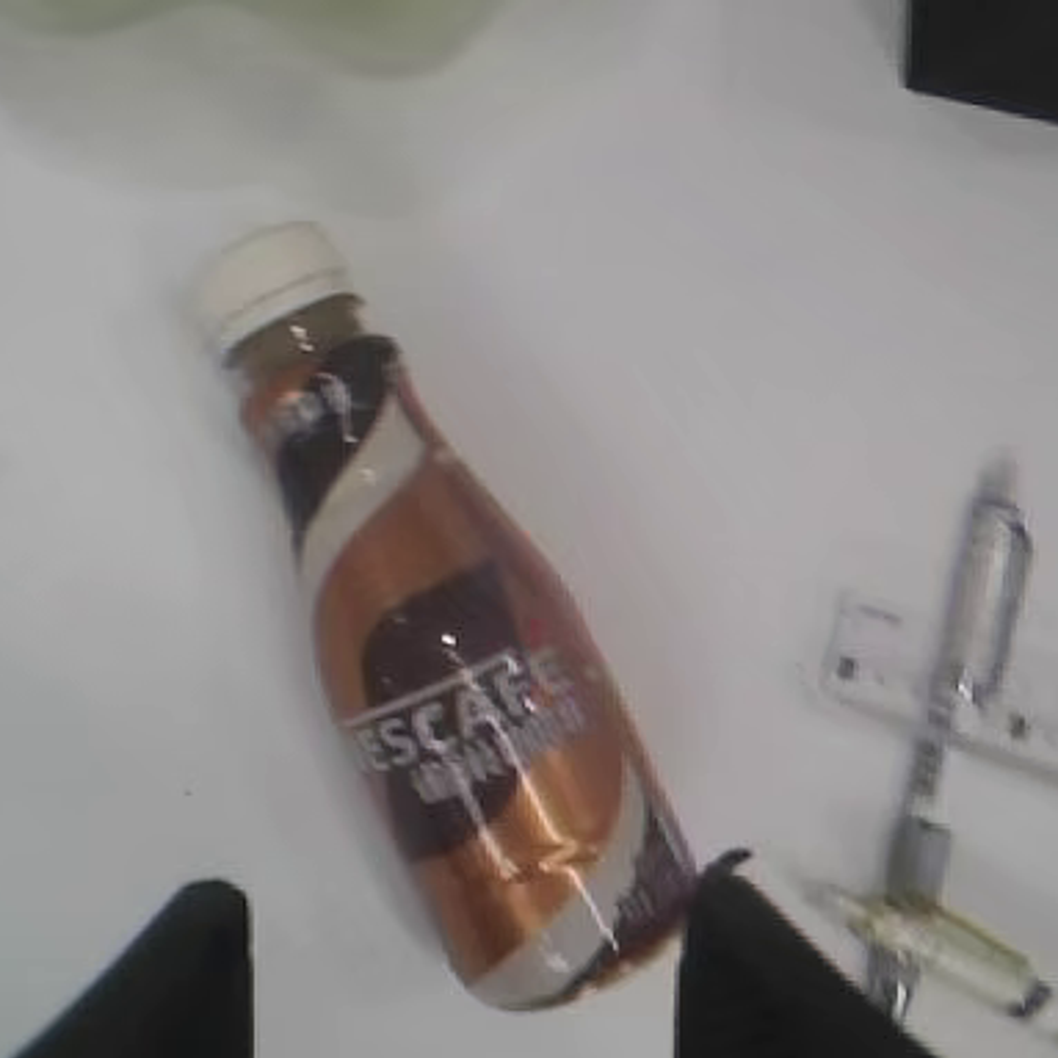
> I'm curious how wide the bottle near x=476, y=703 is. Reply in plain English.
For the bottle near x=476, y=703, the width is 4.9 cm.
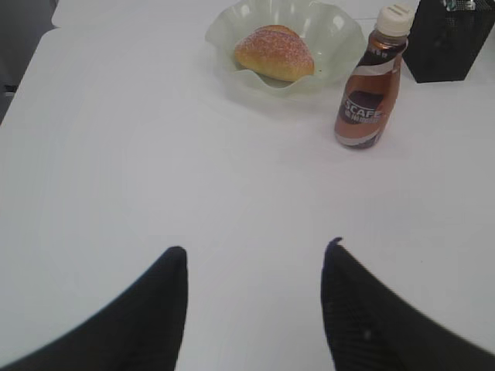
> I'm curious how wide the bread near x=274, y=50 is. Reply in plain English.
For the bread near x=274, y=50, the width is 6.8 cm.
